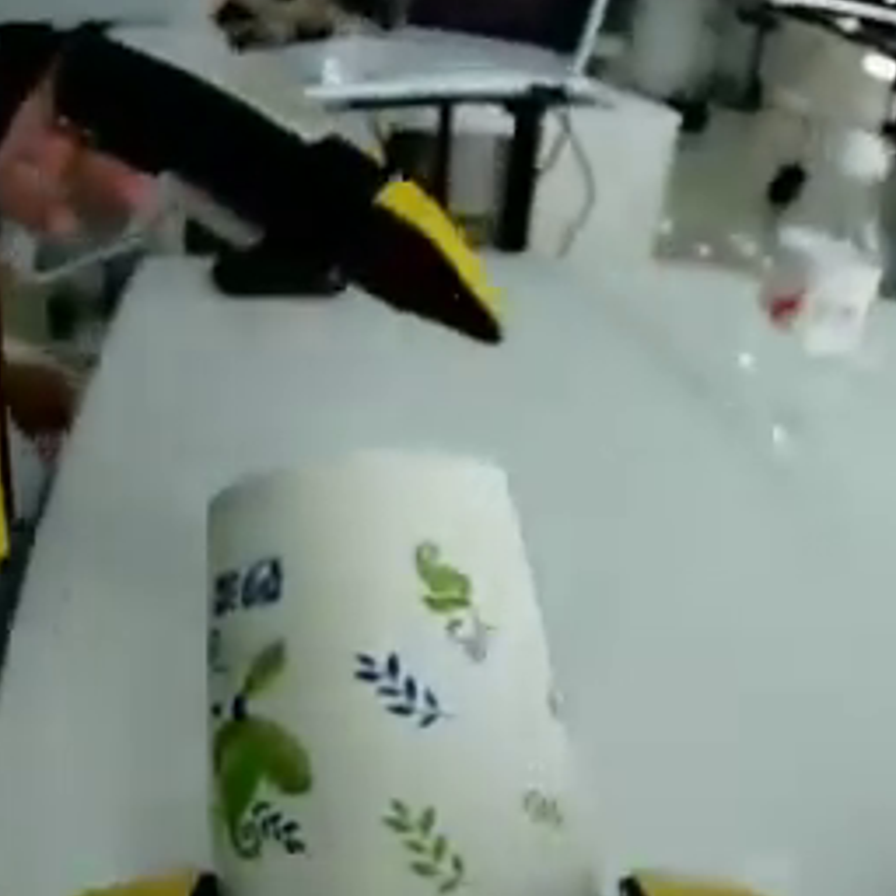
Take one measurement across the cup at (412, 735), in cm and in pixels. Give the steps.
Physical size: about 5.2 cm
Edges: (210, 773), (557, 708)
Size in the image = sqrt((557 - 210)^2 + (773 - 708)^2) = 353 px
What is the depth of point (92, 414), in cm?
34.0
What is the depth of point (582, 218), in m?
1.67
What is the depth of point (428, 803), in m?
0.09
